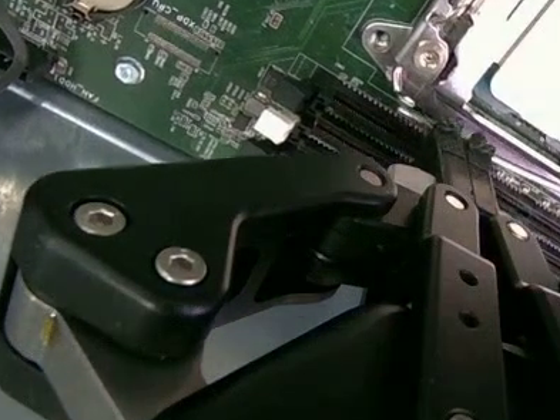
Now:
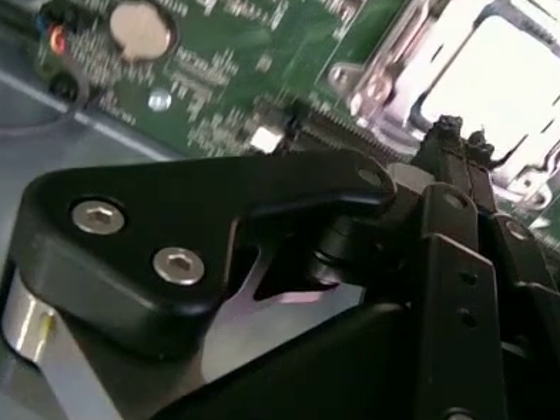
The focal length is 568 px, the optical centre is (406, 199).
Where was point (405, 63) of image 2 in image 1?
[471, 19]
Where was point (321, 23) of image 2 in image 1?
out of view
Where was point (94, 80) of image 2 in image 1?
[40, 41]
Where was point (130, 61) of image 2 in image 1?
[86, 14]
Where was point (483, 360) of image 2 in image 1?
on the gripper
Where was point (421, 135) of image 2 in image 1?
[486, 122]
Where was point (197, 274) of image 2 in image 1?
on the gripper
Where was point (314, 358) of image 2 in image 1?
on the gripper
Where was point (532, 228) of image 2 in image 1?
out of view
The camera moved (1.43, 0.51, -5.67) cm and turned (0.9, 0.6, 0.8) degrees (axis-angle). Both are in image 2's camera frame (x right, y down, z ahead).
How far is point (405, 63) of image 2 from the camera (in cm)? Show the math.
Match in image 1: (471, 19)
Lens distortion: small
Without the rotation = (471, 19) rotated by (-0.9, -0.6, -0.8) degrees = (462, 28)
Parallax in x = 462 - 405 = 57 px
Pixels from centre = 462 - 406 = 56 px
Depth = (focal length · move right - pixels from centre · move ahead) / parallax = (568 · 1.43 - 56 · (-5.67)) / 57 = (812.24 - (-317.52)) / 57 = 1129.76 / 57 = 19.8 cm
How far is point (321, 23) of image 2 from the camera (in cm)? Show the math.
Match in image 1: out of view, so can't triangulate
Depth ≈ 19.5 cm
